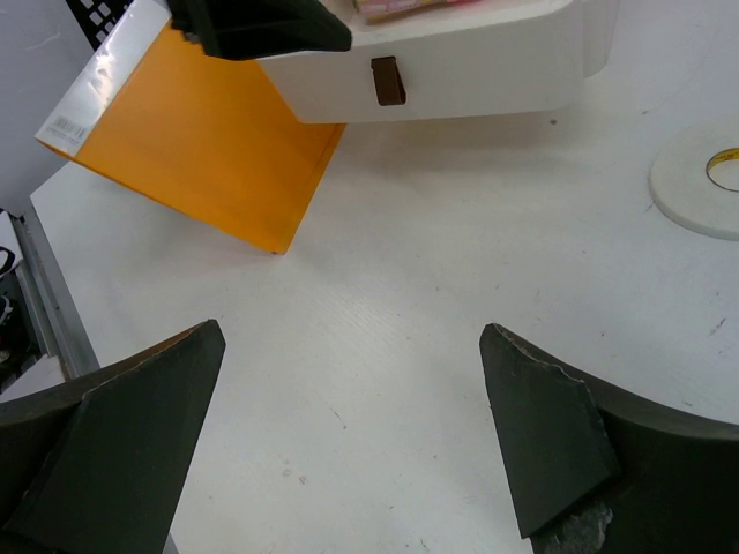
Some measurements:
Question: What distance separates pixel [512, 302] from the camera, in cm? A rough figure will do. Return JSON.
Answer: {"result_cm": 34}

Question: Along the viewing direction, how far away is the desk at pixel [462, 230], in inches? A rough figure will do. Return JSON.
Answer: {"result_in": 15}

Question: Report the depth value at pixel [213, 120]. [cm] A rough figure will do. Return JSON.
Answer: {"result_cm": 47}

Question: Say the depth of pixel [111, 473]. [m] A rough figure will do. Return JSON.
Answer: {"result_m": 0.09}

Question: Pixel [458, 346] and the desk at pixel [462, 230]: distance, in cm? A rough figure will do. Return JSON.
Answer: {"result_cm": 11}

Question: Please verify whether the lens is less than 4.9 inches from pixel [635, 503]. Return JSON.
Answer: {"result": true}

